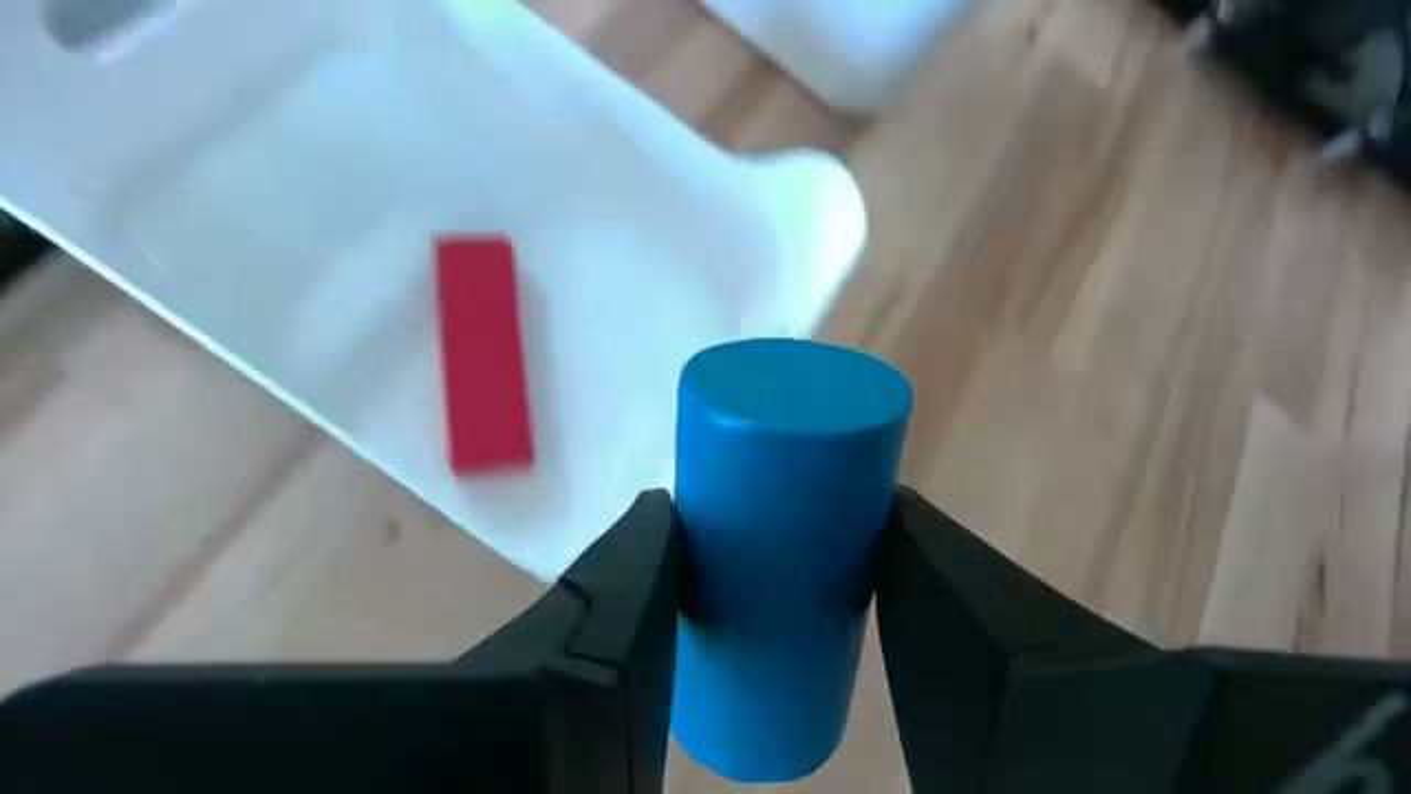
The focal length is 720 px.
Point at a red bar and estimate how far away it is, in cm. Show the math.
Position in the image: (479, 351)
Endpoints: (469, 236), (493, 473)
Apparent size = sqrt((493 - 469)^2 + (473 - 236)^2) = 238 px
Actual size: about 7.8 cm
Distance = focal length * actual size / apparent size = 720 * 7.8 / 238 = 23.6 cm
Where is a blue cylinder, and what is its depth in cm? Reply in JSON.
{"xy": [777, 530], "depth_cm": 9.0}
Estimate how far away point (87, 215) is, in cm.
20.3
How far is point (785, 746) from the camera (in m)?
0.106
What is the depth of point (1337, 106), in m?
0.392
